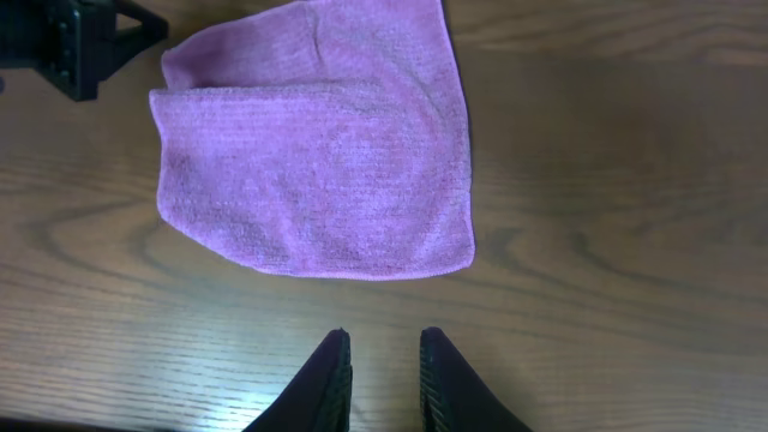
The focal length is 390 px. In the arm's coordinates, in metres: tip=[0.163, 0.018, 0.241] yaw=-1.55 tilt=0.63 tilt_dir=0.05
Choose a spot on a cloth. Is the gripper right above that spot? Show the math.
Cloth: pixel (310, 108)
Where the gripper would land: (386, 313)
Offset right in the image ≈ -0.074 m
Offset up in the image ≈ 0.190 m
Image right, in the arm's axes = (cos(yaw), sin(yaw)) = (cos(-1.55), sin(-1.55)) = (0.021, -1.000)
Image up, in the arm's axes = (-sin(yaw), cos(yaw)) = (1.000, 0.021)
Move = offset right × image right + offset up × image up = -0.074 × (0.021, -1.000) + 0.190 × (1.000, 0.021) = (0.188, 0.078) m
New position = tip + move = (0.163, 0.018) + (0.188, 0.078) = (0.351, 0.096) m
Distance to move = √(0.188² + 0.078²) = 0.204 m
Lined up (within 0.02 m)? 0.204 ≥ 0.02, so no
